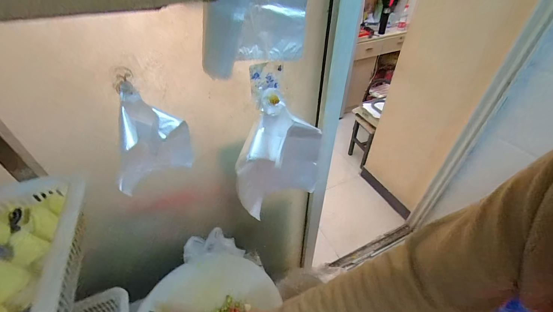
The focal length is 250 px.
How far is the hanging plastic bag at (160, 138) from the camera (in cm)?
46.3
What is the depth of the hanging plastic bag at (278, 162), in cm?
60.3
